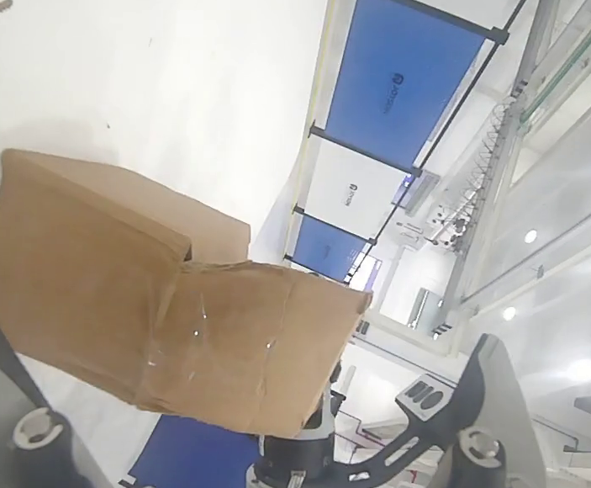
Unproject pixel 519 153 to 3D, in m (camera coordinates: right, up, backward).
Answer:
(3.173, 1.259, -6.132)

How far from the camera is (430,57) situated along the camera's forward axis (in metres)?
3.066

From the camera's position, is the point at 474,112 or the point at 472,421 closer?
the point at 472,421

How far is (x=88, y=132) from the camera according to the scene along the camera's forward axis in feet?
0.630

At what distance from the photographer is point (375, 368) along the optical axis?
5400 millimetres

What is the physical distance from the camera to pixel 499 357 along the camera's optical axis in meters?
0.107

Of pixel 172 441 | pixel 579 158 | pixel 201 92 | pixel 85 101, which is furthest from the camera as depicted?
pixel 579 158

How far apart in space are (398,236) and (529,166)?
205.2 centimetres

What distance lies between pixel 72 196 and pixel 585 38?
20.332ft

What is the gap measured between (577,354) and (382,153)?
3474mm

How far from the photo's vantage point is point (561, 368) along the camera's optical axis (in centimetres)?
490.6

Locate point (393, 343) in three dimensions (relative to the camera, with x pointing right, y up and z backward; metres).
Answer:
(1.348, -1.348, -5.448)

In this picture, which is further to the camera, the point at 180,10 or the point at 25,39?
the point at 180,10

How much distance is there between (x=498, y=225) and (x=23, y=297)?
6836 millimetres

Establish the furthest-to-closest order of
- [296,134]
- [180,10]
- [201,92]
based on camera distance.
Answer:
[296,134], [201,92], [180,10]

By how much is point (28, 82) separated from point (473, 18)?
10.442 feet

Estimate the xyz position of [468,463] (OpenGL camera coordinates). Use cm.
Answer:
(3.5, -4.3, -7.5)

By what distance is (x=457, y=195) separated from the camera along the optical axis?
6.299 meters

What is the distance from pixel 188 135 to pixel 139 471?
1.532ft

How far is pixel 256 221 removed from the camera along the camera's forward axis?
25.45 inches

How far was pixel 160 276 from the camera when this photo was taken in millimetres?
137

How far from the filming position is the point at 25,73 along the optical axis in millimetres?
147
